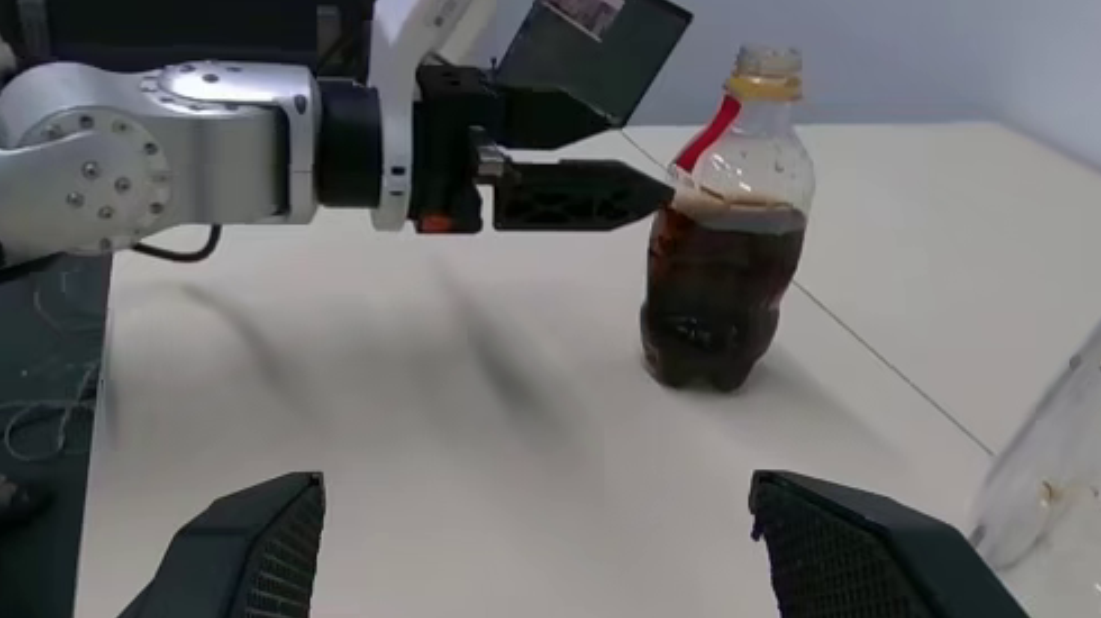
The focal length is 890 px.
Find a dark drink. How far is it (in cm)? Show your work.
Pixel: (722, 257)
Endpoints: (647, 285), (781, 302)
Apparent size = sqrt((781 - 647)^2 + (302 - 285)^2) = 135 px
True size: about 5.8 cm
Depth = focal length * true size / apparent size = 890 * 5.8 / 135 = 38.2 cm
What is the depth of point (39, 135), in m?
0.303
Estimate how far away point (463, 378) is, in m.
0.405
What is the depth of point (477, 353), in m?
0.423
